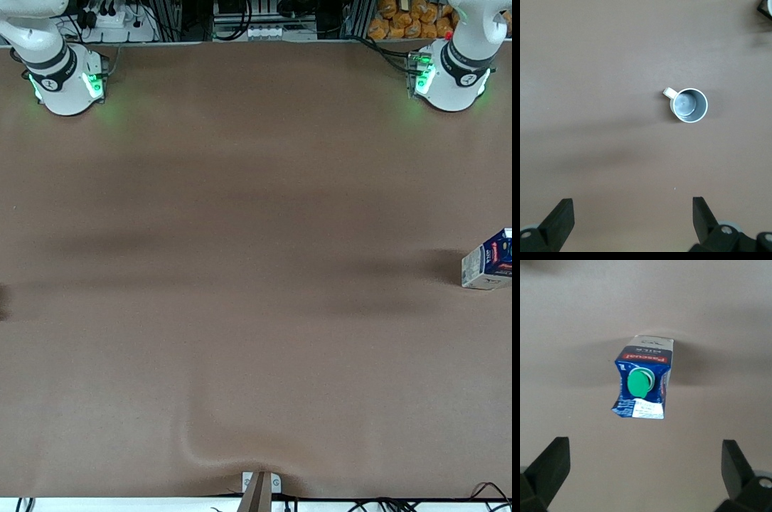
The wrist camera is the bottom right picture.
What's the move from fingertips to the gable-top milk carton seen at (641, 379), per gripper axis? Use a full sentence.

Getting the fingertips onto the gable-top milk carton seen at (641, 379) requires moving 14 millimeters left, 21 millimeters up and 147 millimeters forward.

